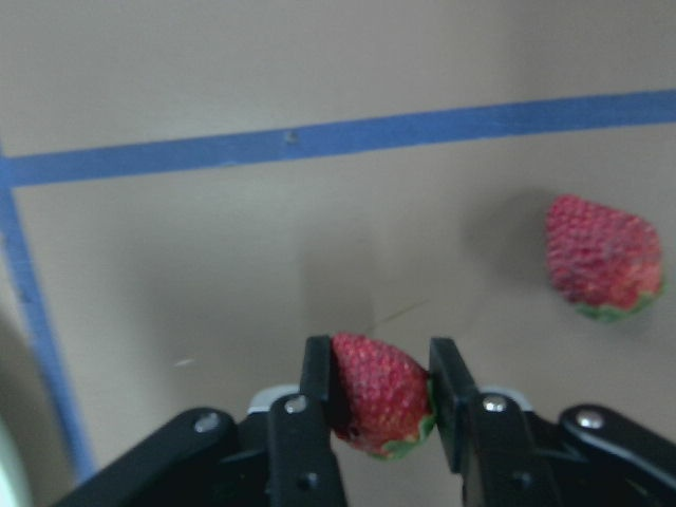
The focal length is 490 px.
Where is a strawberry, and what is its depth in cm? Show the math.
Position in the image: (604, 252)
Endpoints: (585, 313), (618, 210)
Size in the image = √((618 - 585)² + (313 - 210)²) = 108 px
Actual size ≈ 3.2 cm
Depth = focal length · actual size / size in the image = 490 · 3.2 / 108 = 14.5 cm
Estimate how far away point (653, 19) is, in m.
0.144
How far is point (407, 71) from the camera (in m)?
0.151
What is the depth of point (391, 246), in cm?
16.6
